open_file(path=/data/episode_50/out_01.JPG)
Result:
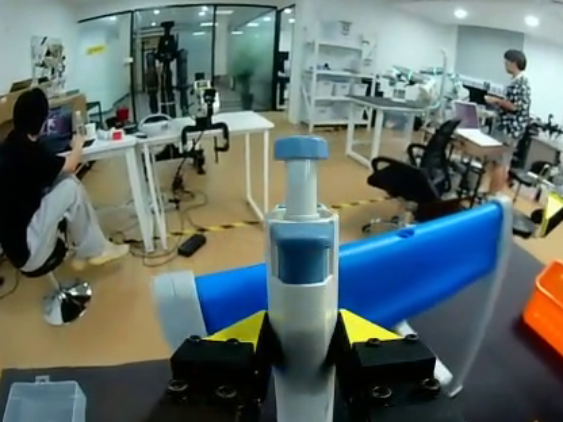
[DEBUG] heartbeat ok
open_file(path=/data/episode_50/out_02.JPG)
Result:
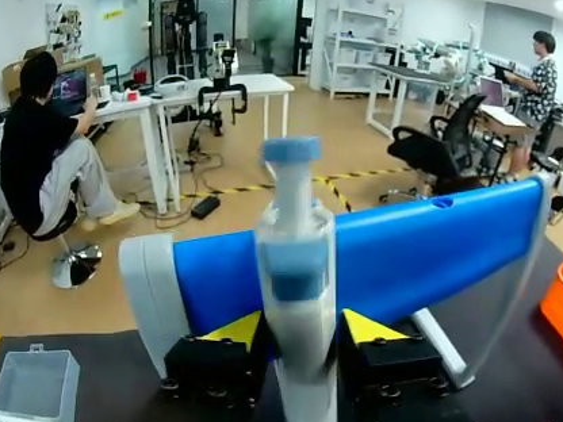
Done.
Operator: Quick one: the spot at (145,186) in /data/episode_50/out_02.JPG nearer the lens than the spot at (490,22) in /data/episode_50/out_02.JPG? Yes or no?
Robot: yes
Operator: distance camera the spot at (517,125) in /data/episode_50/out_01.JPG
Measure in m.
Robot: approximately 1.77 metres
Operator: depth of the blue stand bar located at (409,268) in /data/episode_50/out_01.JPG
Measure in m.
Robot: approximately 0.17 metres
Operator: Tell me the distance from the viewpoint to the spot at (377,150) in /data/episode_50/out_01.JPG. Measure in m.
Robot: approximately 2.92 metres
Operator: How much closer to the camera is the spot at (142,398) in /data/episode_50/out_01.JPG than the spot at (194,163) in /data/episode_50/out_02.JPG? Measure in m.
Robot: 2.03 metres
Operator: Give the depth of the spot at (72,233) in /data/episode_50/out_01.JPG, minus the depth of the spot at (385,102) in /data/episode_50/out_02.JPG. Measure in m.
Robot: -2.92 metres
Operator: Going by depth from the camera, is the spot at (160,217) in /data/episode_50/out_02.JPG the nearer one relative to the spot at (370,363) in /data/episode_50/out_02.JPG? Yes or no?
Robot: no
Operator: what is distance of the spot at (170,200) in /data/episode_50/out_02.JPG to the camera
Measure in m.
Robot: approximately 1.90 metres
